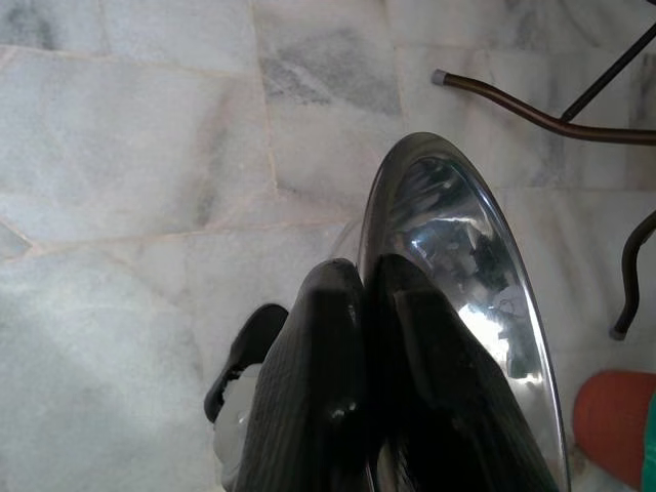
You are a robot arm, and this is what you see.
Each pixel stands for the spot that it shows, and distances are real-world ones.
distance from the point at [132, 240] to the point at [33, 469] is roughly 335mm
The picture puts the point at [472, 359] at a depth of 63mm.
From where the picture was taken, the point at [119, 342] is about 594mm away.
Of the two, the point at [83, 385] and the point at [429, 81], the farther is the point at [429, 81].
The camera sees the point at [132, 240] at a depth of 611mm.
Judging by eye, the point at [33, 469] is 556mm from the camera.
